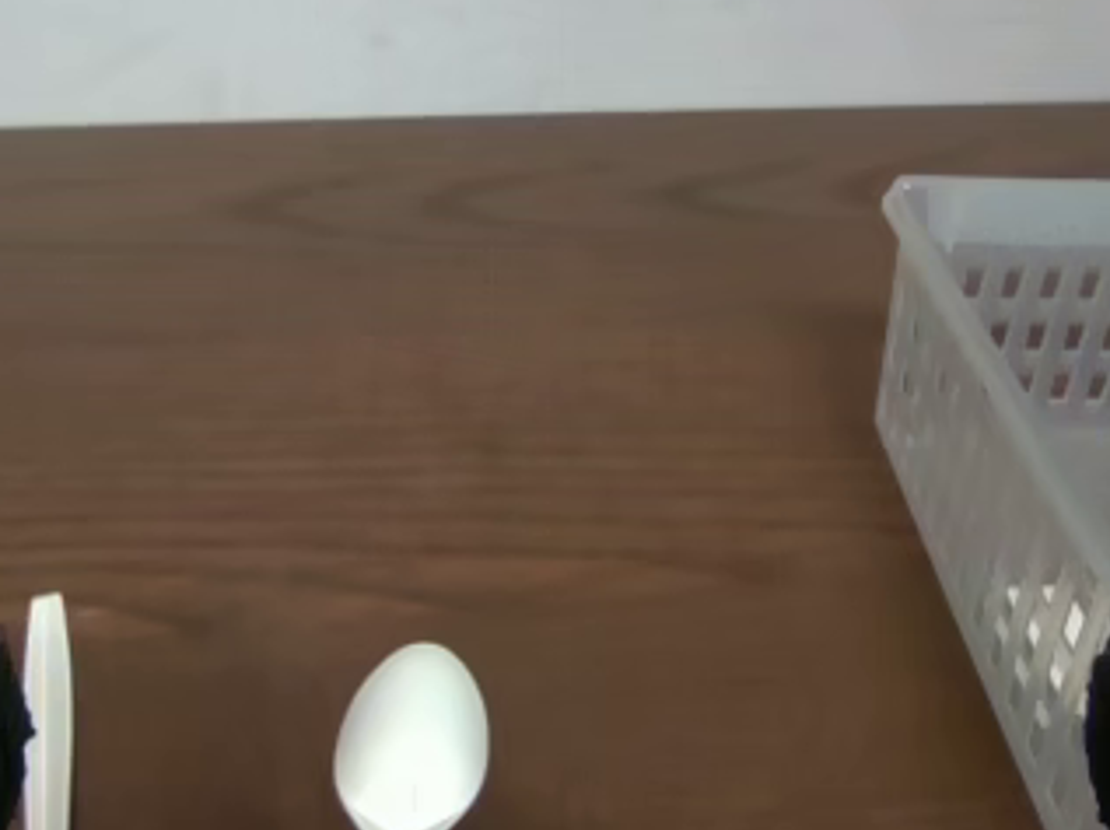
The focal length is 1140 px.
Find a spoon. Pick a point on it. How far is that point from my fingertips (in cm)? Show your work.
Where the fingertips would meet: at (534, 697), depth ≈ 9.5 cm
Spoon: at (414, 726), depth ≈ 28.4 cm
Ahead = object depth - fingertip depth = 28.4 - 9.5 = 18.9 cm
Right of the fingertips ≈ -3.2 cm
Down from the fingertips ≈ 7.4 cm
Straight-line distance = √(ahead² + right² + down²) = √(18.9² + (-3.2)² + 7.4²) = 20.5 cm
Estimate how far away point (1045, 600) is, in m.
0.264
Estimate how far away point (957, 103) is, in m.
0.641
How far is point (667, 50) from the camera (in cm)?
60.0
